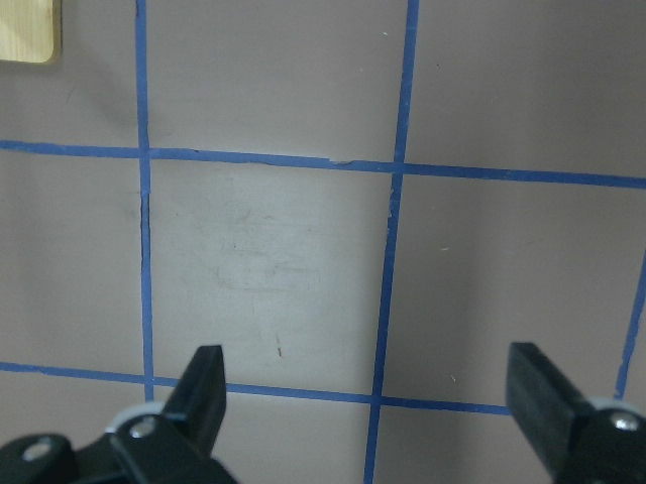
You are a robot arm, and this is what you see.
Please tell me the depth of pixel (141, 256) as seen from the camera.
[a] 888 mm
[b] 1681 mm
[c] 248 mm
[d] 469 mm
[d] 469 mm

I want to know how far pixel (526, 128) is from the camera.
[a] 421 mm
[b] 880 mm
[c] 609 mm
[a] 421 mm

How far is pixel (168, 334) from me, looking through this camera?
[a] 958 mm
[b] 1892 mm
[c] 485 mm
[c] 485 mm

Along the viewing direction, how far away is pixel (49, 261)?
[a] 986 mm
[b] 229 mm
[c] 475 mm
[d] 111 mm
[c] 475 mm

